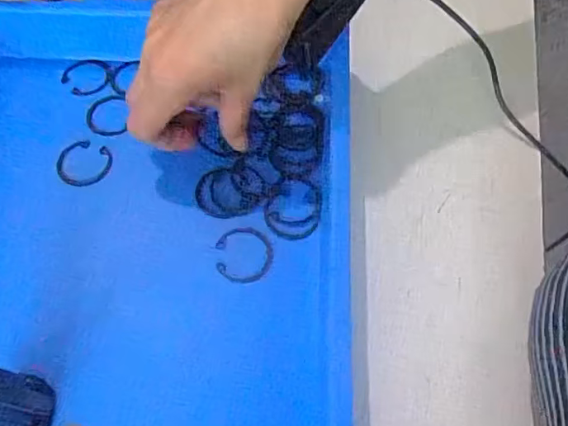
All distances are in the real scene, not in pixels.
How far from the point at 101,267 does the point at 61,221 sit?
45 millimetres

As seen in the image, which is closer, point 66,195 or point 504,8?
point 66,195

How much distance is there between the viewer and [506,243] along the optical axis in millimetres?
330

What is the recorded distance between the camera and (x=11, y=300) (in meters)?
0.300

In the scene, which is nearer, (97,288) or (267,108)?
(97,288)

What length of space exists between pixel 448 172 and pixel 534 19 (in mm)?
170

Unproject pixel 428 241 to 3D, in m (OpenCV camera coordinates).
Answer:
(0.093, 0.018, 0.330)

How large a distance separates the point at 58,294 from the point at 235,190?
0.125m

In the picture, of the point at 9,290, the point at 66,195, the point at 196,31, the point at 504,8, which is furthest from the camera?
the point at 504,8

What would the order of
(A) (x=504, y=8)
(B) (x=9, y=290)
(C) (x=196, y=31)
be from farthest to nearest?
(A) (x=504, y=8) → (B) (x=9, y=290) → (C) (x=196, y=31)

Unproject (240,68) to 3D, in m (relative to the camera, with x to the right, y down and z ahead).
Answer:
(-0.024, -0.080, 0.283)

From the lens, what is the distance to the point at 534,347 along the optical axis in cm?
24.5

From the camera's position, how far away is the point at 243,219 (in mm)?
331

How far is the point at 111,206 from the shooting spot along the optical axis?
33.4 centimetres

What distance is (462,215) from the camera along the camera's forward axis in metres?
0.339

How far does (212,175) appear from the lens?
34.2cm

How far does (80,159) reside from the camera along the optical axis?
1.152 ft

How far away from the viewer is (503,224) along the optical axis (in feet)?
1.103

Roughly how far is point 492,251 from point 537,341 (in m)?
0.093

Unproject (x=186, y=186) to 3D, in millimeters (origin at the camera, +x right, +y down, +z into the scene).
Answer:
(-64, -18, 340)

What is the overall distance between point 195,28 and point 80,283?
6.43 inches

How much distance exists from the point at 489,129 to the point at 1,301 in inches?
13.52

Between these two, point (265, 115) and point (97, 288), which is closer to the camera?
point (97, 288)
